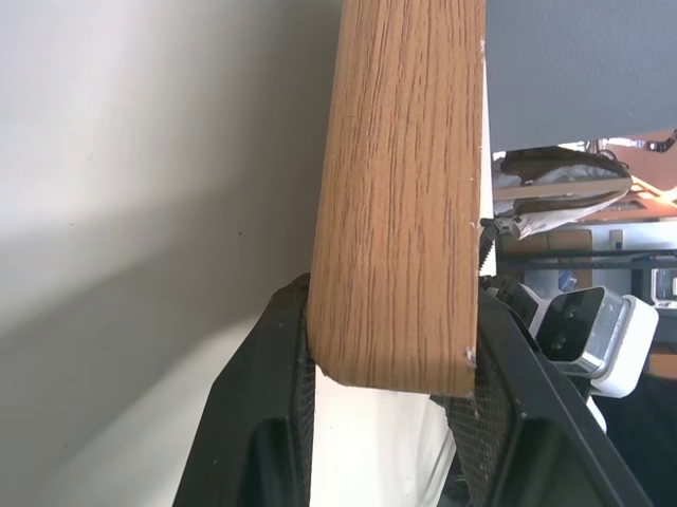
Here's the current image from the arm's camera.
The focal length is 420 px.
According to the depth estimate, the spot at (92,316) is 9 cm from the camera.
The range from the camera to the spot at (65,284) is 8 cm.
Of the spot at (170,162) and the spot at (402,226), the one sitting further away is the spot at (170,162).
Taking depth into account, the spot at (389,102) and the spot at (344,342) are 4 cm apart.
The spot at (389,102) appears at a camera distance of 8 cm.
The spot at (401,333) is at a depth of 7 cm.
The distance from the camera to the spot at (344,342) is 7 cm.
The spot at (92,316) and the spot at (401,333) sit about 6 cm from each other.
